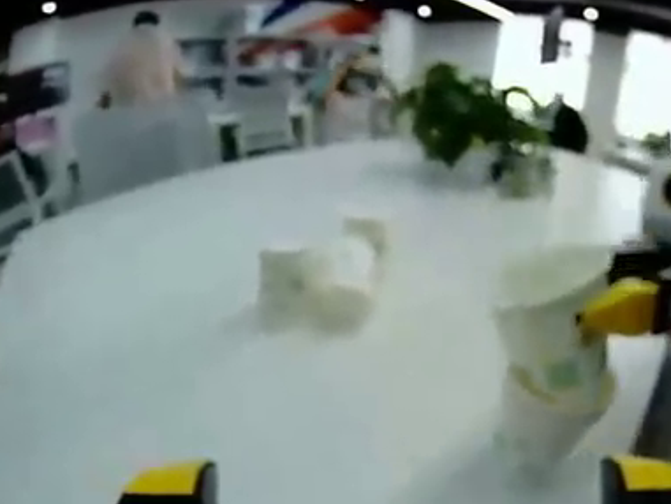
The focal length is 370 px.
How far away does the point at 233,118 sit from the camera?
2.76 metres

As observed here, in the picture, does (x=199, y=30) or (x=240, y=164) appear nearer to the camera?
(x=240, y=164)

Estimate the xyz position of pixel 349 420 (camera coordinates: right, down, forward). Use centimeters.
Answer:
(0.8, 13.1, 27.4)

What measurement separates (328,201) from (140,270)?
1.283 feet

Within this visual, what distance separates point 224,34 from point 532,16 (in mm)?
4327

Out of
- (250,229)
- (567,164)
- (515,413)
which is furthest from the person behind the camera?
(567,164)

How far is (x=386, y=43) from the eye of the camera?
219.11 inches

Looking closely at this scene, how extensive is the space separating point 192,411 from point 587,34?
589.9cm

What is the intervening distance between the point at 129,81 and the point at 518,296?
2563 millimetres

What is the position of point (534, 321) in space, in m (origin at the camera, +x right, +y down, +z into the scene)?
(0.095, 0.032, 0.160)

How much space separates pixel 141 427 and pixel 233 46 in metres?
5.34

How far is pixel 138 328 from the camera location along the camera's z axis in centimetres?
39.1

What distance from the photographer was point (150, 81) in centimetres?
204.0

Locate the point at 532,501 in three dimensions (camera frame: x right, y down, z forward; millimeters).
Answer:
(130, 169, 188)

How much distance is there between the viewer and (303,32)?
4.91 m

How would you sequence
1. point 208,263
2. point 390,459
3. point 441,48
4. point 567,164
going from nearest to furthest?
point 390,459 → point 208,263 → point 567,164 → point 441,48

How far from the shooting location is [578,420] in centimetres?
15.6

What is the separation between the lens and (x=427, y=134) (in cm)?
87.2

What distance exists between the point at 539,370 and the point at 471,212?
58.2cm

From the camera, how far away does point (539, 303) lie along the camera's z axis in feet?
0.51

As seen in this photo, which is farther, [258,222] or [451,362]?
[258,222]

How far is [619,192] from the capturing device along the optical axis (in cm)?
100.7
